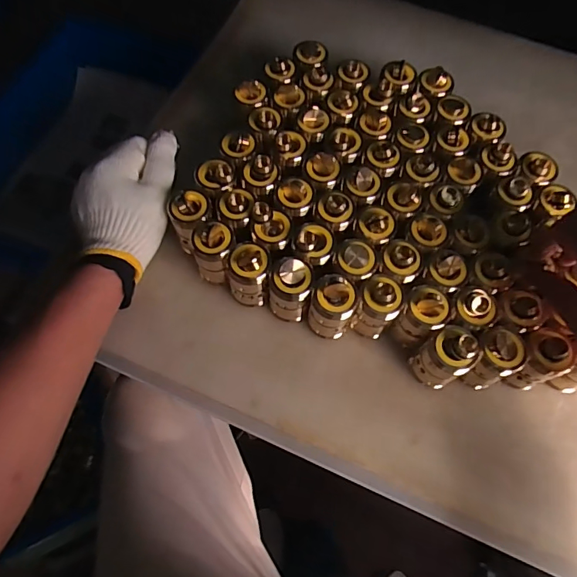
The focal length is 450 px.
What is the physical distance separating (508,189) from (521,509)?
10.98 inches

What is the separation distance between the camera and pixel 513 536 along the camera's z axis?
0.364m

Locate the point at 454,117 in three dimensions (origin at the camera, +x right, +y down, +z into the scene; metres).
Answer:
(0.169, -0.174, 0.462)

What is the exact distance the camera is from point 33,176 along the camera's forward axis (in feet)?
2.883

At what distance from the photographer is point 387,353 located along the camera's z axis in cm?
42.3

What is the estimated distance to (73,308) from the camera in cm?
34.4

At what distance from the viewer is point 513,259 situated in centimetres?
40.4

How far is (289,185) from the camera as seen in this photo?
16.15 inches

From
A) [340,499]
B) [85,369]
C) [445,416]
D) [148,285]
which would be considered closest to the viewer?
[85,369]

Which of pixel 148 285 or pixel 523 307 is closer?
pixel 523 307

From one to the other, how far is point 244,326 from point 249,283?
0.177ft

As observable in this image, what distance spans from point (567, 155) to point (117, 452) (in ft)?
2.017

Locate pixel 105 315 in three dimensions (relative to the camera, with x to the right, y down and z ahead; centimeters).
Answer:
(-14.9, 2.2, 37.0)

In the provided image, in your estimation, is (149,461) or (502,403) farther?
(149,461)

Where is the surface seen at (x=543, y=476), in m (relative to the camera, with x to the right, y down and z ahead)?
(0.212, 0.156, 0.375)

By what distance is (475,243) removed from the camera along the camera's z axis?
1.323 ft

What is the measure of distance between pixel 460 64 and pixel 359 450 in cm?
47.9

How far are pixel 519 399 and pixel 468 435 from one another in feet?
0.219

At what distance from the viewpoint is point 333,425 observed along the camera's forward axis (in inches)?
15.56

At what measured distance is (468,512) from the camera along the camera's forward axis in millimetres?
369

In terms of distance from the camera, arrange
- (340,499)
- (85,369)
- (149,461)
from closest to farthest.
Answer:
(85,369) → (149,461) → (340,499)

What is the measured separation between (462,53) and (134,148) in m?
0.427

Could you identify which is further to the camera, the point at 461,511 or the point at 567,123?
the point at 567,123
